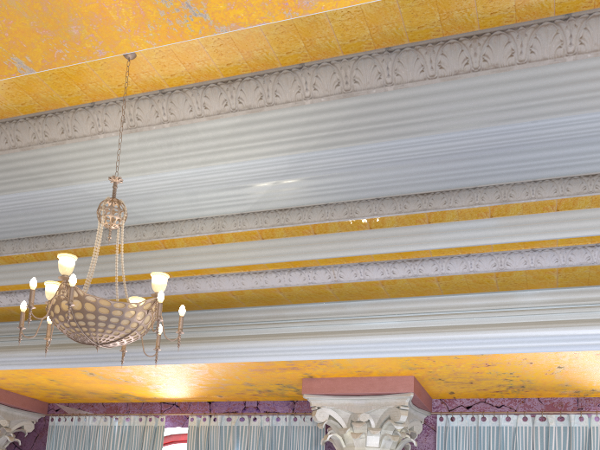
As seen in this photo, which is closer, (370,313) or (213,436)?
(370,313)

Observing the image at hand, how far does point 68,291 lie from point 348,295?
267 cm

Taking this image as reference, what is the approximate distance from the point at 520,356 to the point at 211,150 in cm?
285

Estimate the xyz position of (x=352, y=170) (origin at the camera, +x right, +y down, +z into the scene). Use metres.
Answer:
(0.38, -0.38, 5.69)

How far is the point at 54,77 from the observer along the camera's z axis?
5.69 metres

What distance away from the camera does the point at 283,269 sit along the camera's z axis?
6.09m

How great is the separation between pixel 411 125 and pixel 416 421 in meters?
3.21

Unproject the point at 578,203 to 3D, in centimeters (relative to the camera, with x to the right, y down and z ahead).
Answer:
(189, -12, 529)

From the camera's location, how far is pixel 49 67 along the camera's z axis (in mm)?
2624

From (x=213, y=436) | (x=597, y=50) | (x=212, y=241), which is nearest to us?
(x=597, y=50)

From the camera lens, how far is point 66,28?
8.01 feet

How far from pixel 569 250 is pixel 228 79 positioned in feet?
8.90

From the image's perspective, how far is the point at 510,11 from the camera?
4926 millimetres

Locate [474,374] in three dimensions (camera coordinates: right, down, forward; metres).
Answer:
(1.51, 1.28, 6.39)

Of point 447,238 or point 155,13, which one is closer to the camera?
point 155,13

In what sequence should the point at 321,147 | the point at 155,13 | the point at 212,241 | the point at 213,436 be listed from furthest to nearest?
1. the point at 213,436
2. the point at 212,241
3. the point at 321,147
4. the point at 155,13

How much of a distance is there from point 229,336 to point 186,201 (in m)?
1.26

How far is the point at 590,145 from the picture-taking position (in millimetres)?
5206

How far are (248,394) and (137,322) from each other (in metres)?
3.48

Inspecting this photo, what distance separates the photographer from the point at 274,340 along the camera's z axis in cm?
627

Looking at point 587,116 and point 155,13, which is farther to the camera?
point 587,116

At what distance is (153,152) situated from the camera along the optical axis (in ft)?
19.3

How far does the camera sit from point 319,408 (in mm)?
6779
